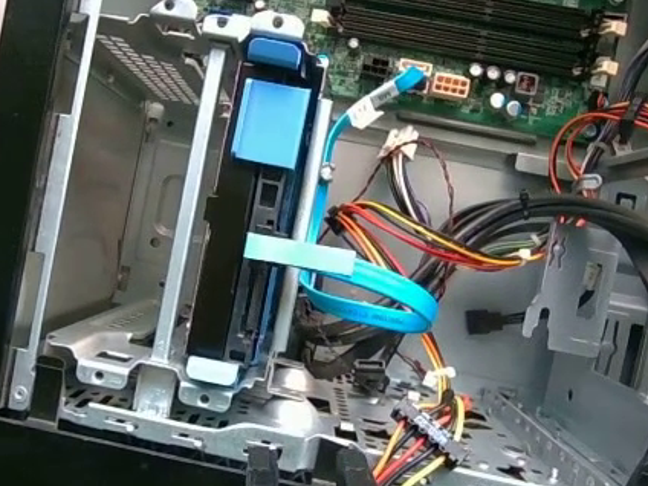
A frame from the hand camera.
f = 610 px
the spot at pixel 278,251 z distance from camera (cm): 18.6
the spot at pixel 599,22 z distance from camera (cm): 32.2
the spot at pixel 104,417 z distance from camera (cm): 18.3
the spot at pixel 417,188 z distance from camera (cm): 34.8
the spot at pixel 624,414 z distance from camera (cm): 26.6
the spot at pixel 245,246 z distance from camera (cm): 19.7
